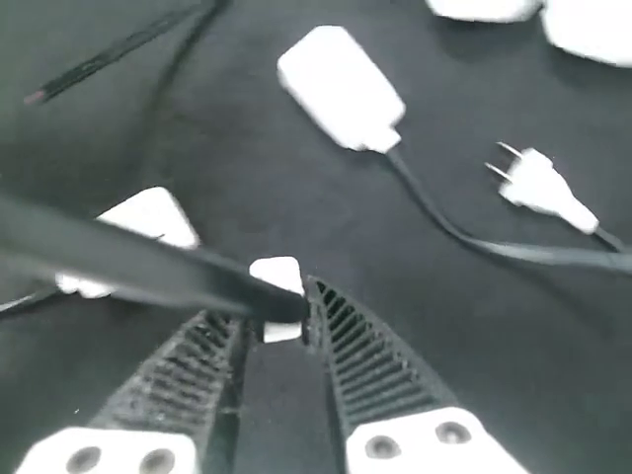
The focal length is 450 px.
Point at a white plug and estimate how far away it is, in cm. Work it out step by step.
Pixel: (328, 73)
Opposite edges: (298, 41), (394, 145)
Span in pixels = sqrt((394 - 298)**2 + (145 - 41)**2) = 142 px
Real span ~ 6.9 cm
Distance from the camera = focal length * real span / span in pixels = 450 * 6.9 / 142 = 21.9 cm
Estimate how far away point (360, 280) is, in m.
0.21
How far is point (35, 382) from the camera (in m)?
0.20
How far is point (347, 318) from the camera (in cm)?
11.1
